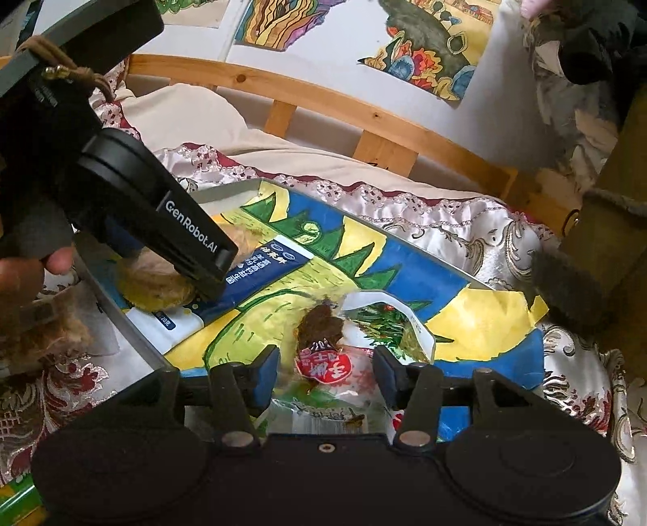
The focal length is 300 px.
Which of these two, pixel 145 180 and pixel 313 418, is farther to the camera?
pixel 313 418

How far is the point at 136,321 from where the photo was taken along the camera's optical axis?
6.55 inches

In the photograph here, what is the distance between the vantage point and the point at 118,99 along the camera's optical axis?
16.41 inches

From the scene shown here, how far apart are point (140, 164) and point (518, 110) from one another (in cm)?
74.5

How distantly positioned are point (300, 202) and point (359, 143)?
0.286 metres

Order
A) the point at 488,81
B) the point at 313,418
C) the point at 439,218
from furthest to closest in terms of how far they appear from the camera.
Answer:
1. the point at 488,81
2. the point at 439,218
3. the point at 313,418

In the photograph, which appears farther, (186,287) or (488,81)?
(488,81)

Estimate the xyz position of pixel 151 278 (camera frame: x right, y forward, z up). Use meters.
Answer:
(-0.113, 0.172, 0.000)

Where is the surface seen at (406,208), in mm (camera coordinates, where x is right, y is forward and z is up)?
(120, 440, 108)

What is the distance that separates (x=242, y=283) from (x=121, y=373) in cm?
11.5

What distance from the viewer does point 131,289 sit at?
170mm

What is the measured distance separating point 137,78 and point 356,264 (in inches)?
27.34

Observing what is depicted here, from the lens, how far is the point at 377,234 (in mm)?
325

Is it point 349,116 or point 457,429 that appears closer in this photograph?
point 457,429

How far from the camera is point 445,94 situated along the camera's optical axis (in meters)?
0.530

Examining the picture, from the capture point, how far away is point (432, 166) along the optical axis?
22.13 inches

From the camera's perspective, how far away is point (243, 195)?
0.347m

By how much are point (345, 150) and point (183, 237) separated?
53.1 centimetres

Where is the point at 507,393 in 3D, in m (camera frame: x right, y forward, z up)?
(0.052, 0.072, -0.033)

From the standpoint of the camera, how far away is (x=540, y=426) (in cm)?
5.1

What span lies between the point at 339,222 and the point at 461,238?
0.615ft

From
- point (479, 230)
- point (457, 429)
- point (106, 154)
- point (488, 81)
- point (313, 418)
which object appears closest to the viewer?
point (106, 154)

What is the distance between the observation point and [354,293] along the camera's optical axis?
24.4cm
